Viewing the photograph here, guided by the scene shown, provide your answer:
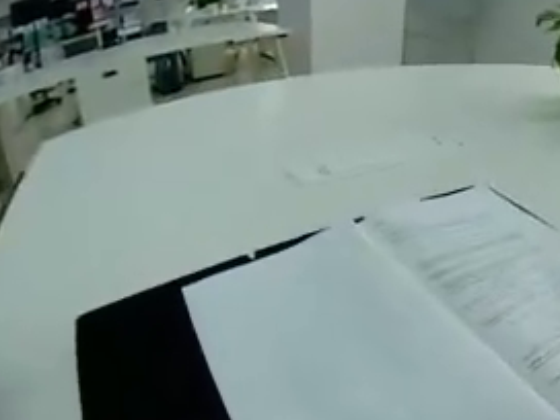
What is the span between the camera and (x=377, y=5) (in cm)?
277.4

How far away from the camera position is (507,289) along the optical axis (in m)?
0.326

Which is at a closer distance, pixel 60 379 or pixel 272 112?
pixel 60 379

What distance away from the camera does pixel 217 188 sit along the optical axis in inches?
22.35

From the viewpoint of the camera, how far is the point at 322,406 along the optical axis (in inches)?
10.33

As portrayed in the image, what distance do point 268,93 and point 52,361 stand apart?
774 mm

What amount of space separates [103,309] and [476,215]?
396mm

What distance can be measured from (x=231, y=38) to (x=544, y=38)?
1.969 m

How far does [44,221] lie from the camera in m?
0.573

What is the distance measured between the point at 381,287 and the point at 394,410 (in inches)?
4.82

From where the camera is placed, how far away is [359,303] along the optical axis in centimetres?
34.0

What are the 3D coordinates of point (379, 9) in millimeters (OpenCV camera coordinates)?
(615, -1444, 2802)

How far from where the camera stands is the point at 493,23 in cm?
270.3

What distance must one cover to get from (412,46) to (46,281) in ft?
12.194

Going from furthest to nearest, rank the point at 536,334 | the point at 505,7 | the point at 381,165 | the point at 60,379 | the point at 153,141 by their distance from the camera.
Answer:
the point at 505,7
the point at 153,141
the point at 381,165
the point at 60,379
the point at 536,334

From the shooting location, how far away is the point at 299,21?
110.30 inches

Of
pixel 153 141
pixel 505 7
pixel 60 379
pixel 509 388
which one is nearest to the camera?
pixel 509 388

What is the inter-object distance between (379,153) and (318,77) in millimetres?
549

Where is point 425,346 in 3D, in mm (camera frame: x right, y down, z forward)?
(103, 98, 288)

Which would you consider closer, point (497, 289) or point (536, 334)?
point (536, 334)

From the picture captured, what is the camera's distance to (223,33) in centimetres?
251.3

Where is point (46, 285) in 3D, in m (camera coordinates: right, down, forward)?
(-0.268, 0.069, 0.434)

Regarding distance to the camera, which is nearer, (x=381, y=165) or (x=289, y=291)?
(x=289, y=291)
